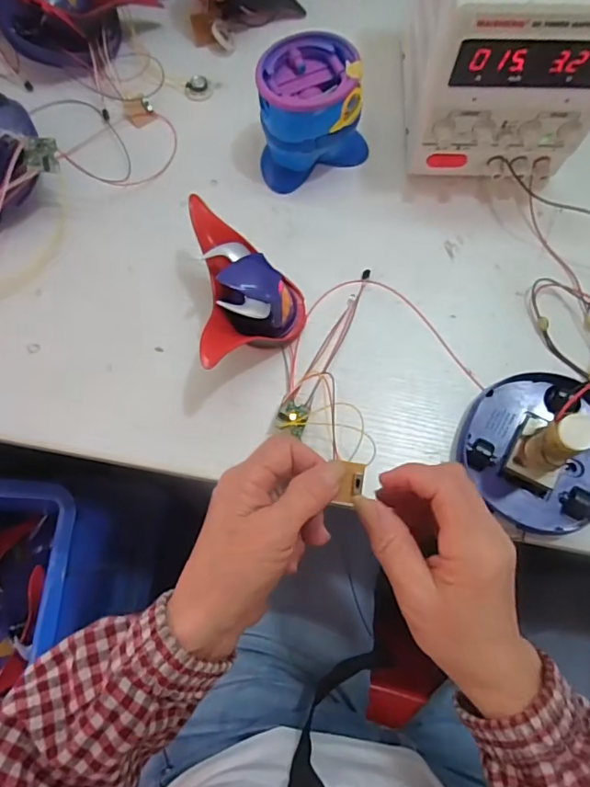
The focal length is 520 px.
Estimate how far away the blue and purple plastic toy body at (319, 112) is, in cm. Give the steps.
Edge pixels: (293, 35), (293, 192)
Real span ≈ 13.0 cm
Apparent span = 192 - 35 = 157 px
Depth = focal length * real span / apparent span = 520 * 13.0 / 157 = 43.1 cm
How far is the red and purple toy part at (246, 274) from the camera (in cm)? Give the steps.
Edge pixels: (195, 194), (208, 369)
Real span ≈ 13.0 cm
Apparent span = sqrt((208 - 195)^2 + (369 - 194)^2) = 175 px
Depth = focal length * real span / apparent span = 520 * 13.0 / 175 = 38.6 cm
